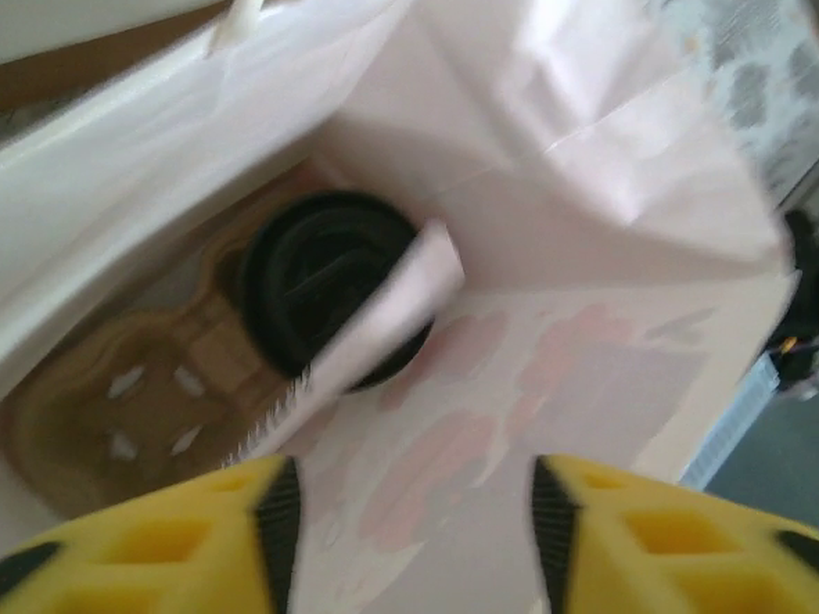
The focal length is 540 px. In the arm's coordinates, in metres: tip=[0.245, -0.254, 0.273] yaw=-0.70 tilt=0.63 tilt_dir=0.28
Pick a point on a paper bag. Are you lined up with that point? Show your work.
Paper bag: pixel (582, 129)
Where the gripper would land if lowered vertically: (264, 369)
Gap right in the picture ≈ 0.059 m
Gap up in the picture ≈ 0.077 m
Picture right, in the arm's axes = (cos(yaw), sin(yaw)) = (cos(-0.70), sin(-0.70)) = (0.765, -0.644)
Picture up, in the arm's axes = (-sin(yaw), cos(yaw)) = (0.644, 0.765)
Move = gap right × picture right + gap up × picture up = 0.059 × (0.765, -0.644) + 0.077 × (0.644, 0.765) = (0.095, 0.021) m
Target = tip + move = (0.245, -0.254) + (0.095, 0.021) = (0.340, -0.233) m
Distance to move = √(0.095² + 0.021²) = 0.097 m
Lined up (within 0.02 m)? 0.097 ≥ 0.02, so no
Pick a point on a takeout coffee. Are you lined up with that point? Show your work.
Takeout coffee: pixel (312, 275)
Where the gripper would land if lowered vertically: (264, 369)
Gap right in the picture ≈ 0.010 m
Gap up in the picture ≈ 0.046 m
Picture right, in the arm's axes = (cos(yaw), sin(yaw)) = (cos(-0.70), sin(-0.70)) = (0.765, -0.644)
Picture up, in the arm's axes = (-sin(yaw), cos(yaw)) = (0.644, 0.765)
Move = gap right × picture right + gap up × picture up = 0.010 × (0.765, -0.644) + 0.046 × (0.644, 0.765) = (0.037, 0.029) m
Target = tip + move = (0.245, -0.254) + (0.037, 0.029) = (0.282, -0.225) m
Distance to move = √(0.037² + 0.029²) = 0.047 m
Lined up (within 0.02 m)? 0.047 ≥ 0.02, so no
